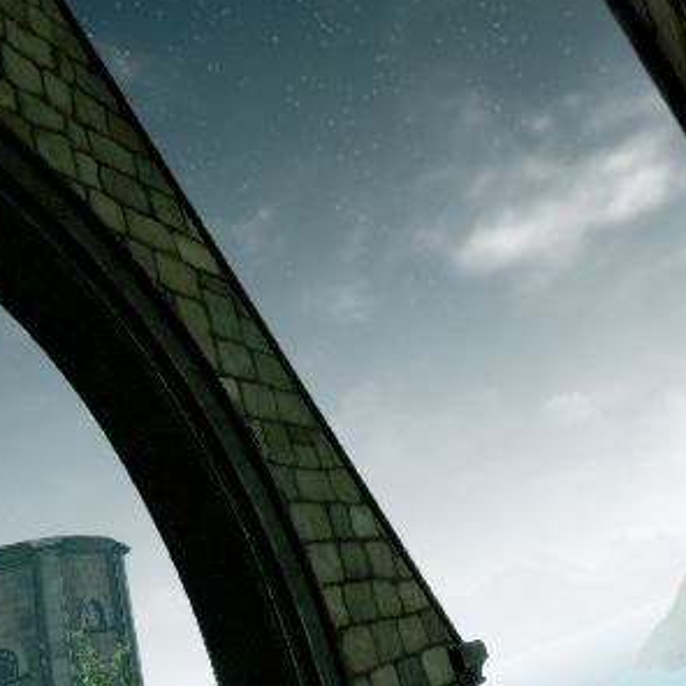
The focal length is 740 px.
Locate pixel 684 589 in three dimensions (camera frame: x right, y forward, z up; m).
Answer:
(32.48, 66.79, -23.18)

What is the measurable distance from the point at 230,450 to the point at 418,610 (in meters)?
2.23

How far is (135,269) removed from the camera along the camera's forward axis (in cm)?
510

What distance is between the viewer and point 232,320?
5.77 meters

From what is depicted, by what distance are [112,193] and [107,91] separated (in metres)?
1.06

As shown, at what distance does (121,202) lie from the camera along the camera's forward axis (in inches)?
208

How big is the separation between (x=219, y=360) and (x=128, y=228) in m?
1.07

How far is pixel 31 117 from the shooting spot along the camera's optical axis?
16.0 feet

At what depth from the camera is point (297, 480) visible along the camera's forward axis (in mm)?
5503

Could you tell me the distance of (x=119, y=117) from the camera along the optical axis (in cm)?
578

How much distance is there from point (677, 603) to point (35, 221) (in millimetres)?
75998

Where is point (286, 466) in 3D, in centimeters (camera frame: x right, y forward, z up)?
(-36, 547, -88)

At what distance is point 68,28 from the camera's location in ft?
18.9

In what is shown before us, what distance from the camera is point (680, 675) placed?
2221 inches

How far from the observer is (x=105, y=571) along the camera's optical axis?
2902 cm

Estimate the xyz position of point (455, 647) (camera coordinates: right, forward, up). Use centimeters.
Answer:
(98, 618, -252)
